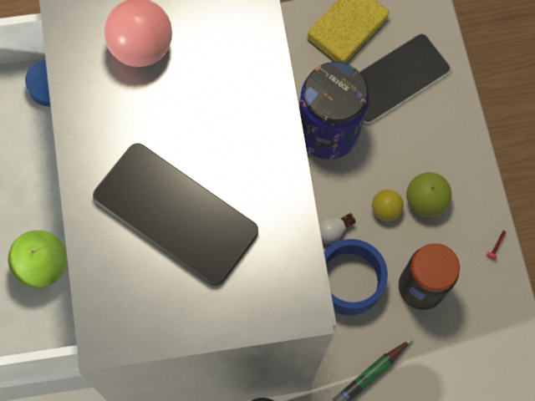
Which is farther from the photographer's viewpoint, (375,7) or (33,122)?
(375,7)

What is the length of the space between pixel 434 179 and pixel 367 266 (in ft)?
0.48

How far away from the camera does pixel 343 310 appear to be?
4.816 ft

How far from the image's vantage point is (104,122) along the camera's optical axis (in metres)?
1.12

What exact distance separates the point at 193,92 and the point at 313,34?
1.604 ft

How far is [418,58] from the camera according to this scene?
1.60 m

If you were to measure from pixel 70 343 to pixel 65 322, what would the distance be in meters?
0.02

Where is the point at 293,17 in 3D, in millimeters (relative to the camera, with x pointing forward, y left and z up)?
(1619, -38, 262)

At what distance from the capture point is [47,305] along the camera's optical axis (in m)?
1.20

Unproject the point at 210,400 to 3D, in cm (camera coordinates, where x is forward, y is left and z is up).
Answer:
(140.1, 7.1, -24.8)

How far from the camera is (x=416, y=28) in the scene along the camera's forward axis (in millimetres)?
1618

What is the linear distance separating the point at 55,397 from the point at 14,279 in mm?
304

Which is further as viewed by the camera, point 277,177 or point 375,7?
point 375,7

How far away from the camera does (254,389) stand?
1366mm

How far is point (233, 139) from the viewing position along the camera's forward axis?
3.656 ft

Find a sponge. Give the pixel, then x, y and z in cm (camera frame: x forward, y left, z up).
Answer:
(347,28), at (158.3, -11.2, 24.1)

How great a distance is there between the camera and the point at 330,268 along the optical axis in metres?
1.51
